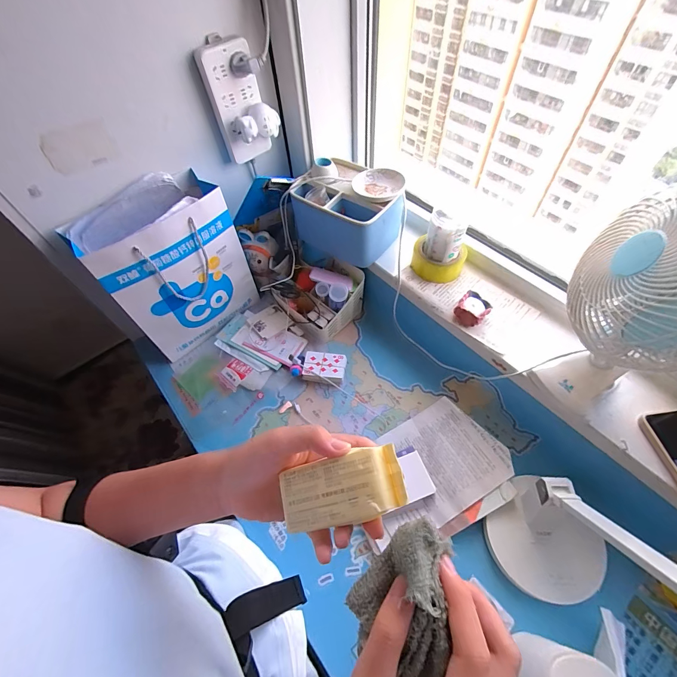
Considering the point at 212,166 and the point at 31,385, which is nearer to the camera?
the point at 212,166

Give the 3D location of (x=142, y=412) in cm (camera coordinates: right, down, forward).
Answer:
(-79.2, 29.9, 135.6)

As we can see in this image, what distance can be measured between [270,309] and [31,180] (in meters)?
0.461

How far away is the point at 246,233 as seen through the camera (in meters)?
0.776

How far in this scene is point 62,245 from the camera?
566 millimetres

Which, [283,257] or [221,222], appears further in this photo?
[283,257]

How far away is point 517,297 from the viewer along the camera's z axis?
64.4 cm

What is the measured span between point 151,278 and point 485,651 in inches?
25.64

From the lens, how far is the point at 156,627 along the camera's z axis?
244 mm

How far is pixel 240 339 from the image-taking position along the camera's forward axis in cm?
76.6

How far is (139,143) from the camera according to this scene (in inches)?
26.06

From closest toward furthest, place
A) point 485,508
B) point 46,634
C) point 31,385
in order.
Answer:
point 46,634
point 485,508
point 31,385

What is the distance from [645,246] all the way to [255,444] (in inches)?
17.17

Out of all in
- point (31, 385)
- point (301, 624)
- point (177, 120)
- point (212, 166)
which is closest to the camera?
point (301, 624)

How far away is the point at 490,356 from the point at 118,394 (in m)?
1.471

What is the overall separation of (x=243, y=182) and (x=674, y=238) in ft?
2.391

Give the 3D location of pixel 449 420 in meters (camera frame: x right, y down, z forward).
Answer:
(0.216, 0.159, 0.648)

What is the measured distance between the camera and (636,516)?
530 mm

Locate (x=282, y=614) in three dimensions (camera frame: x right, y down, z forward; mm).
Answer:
(-63, 313, 380)

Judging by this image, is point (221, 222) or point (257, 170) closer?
point (221, 222)

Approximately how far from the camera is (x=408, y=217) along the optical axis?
71.8 centimetres

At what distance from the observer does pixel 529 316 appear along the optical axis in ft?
2.039

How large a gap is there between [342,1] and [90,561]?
1125 mm
